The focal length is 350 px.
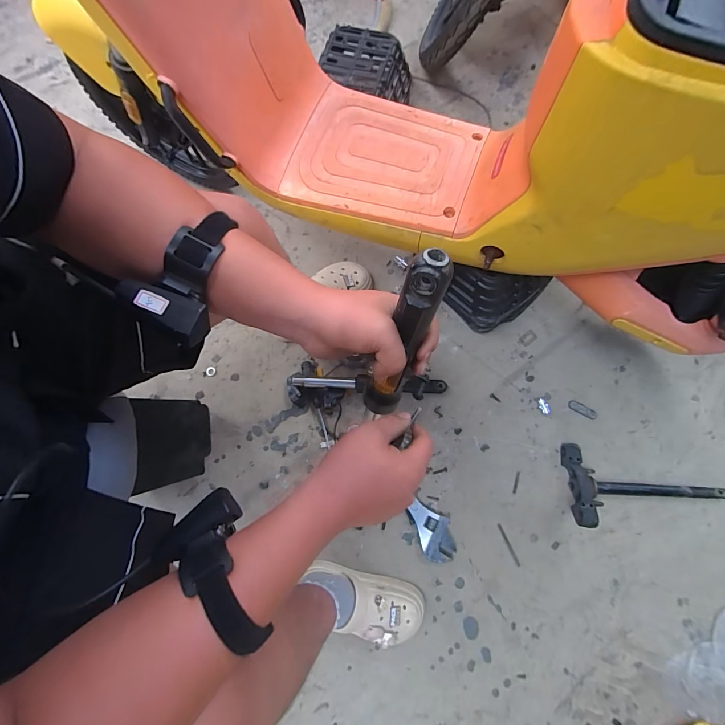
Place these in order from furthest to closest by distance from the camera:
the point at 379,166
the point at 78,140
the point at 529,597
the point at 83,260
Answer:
the point at 529,597, the point at 379,166, the point at 83,260, the point at 78,140

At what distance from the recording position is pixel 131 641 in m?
0.239

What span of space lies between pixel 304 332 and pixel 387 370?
81 mm

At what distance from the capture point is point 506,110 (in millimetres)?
1040

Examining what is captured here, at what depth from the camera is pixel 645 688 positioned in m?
0.719

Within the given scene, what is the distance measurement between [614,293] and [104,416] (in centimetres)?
77.1

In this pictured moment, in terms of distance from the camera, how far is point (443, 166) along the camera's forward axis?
0.636m

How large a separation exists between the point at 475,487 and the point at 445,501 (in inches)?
3.08

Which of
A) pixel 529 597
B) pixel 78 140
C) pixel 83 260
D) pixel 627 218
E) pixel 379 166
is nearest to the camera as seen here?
pixel 78 140

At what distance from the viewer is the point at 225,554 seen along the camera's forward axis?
0.891 feet

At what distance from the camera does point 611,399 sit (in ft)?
2.806

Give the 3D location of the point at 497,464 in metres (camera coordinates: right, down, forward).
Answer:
(0.316, 0.237, 0.820)

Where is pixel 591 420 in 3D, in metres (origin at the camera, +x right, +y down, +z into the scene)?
(0.551, 0.139, 0.847)

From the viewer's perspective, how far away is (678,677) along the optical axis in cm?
72.4

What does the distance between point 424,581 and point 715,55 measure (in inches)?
34.73

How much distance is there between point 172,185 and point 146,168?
0.022 metres

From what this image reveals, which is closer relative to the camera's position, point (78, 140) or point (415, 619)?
point (78, 140)

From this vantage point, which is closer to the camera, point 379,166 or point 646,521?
point 379,166

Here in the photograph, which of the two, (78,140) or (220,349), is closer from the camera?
(78,140)

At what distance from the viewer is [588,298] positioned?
2.078 ft

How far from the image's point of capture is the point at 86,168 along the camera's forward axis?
26.4cm

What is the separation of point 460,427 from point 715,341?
0.482 meters

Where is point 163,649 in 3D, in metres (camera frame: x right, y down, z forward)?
(-0.134, 0.193, 0.237)
